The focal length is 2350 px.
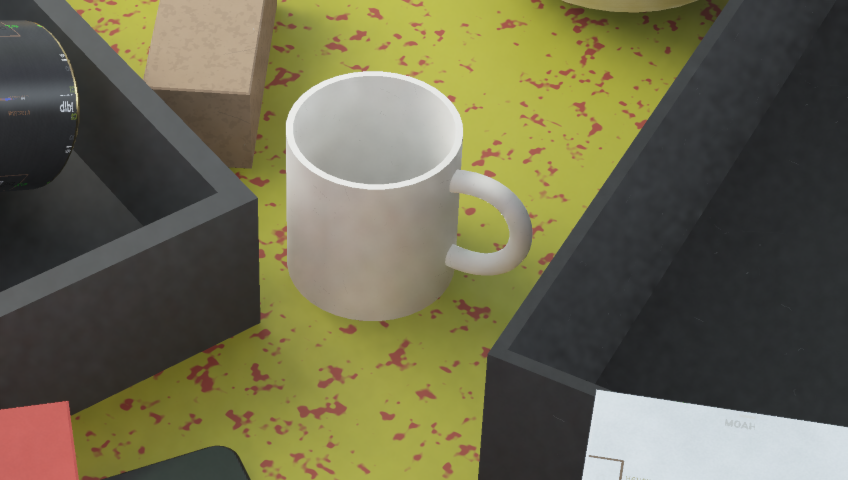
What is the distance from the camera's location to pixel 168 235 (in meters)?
0.956

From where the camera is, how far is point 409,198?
3.223ft

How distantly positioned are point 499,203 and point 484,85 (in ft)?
0.537

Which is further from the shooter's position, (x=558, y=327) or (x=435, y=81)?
(x=435, y=81)

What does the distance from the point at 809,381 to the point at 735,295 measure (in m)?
0.057

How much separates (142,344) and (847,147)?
1.168 feet

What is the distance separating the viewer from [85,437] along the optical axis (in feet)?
3.203

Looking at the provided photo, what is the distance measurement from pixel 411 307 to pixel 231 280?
8.4 centimetres

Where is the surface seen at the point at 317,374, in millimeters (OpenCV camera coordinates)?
(-46, 57, 1006)

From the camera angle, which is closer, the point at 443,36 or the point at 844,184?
the point at 844,184

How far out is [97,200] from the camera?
107.4cm

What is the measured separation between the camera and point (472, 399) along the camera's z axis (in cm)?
99.9

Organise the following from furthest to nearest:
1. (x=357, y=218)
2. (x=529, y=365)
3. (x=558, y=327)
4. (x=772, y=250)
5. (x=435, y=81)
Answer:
(x=435, y=81) > (x=772, y=250) > (x=357, y=218) > (x=558, y=327) > (x=529, y=365)

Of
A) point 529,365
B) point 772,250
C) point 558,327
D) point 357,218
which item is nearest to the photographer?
point 529,365

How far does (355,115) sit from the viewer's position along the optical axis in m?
1.041

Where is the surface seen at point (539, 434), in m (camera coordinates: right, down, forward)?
(0.043, 0.072, 0.869)

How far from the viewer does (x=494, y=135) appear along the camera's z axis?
1119 millimetres

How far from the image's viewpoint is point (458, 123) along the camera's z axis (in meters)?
1.005

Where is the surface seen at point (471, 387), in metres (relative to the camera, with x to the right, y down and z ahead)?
(0.020, 0.063, 1.003)

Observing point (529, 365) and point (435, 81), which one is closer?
point (529, 365)

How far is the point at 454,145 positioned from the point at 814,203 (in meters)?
0.193

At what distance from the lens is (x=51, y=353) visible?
3.126 feet

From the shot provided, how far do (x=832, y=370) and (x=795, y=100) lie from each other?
177mm
